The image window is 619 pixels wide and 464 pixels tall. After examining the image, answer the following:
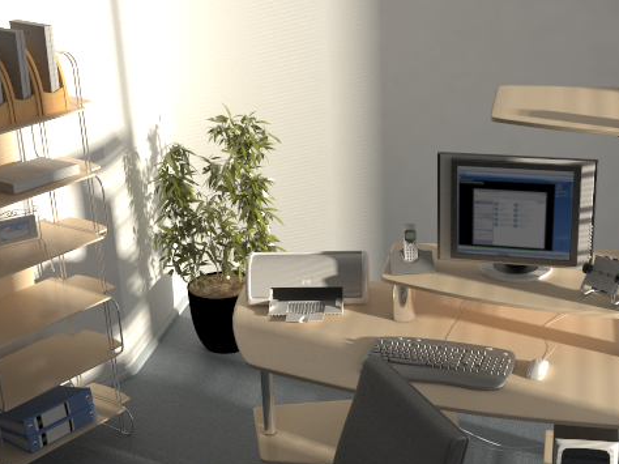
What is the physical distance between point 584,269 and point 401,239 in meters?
2.02

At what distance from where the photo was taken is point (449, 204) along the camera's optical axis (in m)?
3.86

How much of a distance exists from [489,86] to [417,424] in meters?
2.84

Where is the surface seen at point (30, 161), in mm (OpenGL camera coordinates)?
(-1042, 260, -4427)

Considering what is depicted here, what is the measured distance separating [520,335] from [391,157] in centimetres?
187

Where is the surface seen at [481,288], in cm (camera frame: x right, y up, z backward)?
(57, -19, -381)

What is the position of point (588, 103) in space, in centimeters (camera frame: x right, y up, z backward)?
(89, 41, -368)

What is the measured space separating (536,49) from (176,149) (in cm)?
166

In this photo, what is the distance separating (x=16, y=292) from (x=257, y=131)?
5.02 ft

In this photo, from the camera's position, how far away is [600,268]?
3665mm

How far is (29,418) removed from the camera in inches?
173

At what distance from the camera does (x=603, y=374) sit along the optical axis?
3533 millimetres

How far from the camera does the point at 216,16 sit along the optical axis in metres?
5.46

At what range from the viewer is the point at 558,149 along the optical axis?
5.34 metres

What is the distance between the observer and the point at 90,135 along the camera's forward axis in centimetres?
487

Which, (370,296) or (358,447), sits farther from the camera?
(370,296)

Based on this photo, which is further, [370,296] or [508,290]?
[370,296]

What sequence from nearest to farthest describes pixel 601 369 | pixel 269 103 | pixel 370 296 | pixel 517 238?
pixel 601 369, pixel 517 238, pixel 370 296, pixel 269 103

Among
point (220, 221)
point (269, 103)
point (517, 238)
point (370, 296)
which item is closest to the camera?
point (517, 238)

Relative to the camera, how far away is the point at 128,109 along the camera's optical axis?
5.21 metres

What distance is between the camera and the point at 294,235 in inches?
227

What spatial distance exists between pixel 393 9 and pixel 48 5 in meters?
1.55

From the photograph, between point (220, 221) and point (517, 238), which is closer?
point (517, 238)
